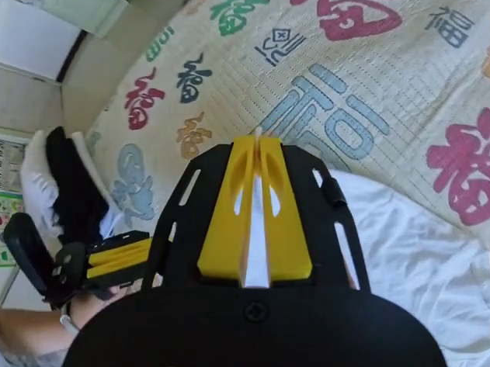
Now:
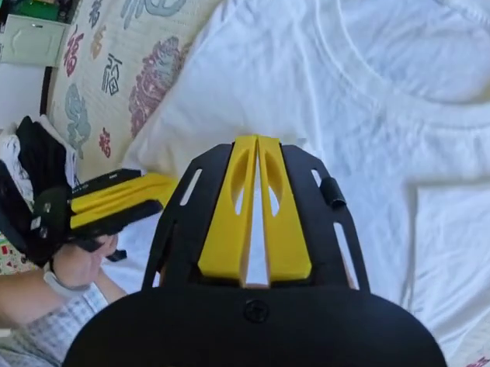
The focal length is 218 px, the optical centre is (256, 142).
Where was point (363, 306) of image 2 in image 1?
on the gripper
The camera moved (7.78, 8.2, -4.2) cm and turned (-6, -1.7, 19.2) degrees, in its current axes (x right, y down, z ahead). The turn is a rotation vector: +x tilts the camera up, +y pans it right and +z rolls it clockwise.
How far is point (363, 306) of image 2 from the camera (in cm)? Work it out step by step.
Match in image 1: it moves with the camera, so can't triangulate
Depth by eye ≈ 4.3 cm
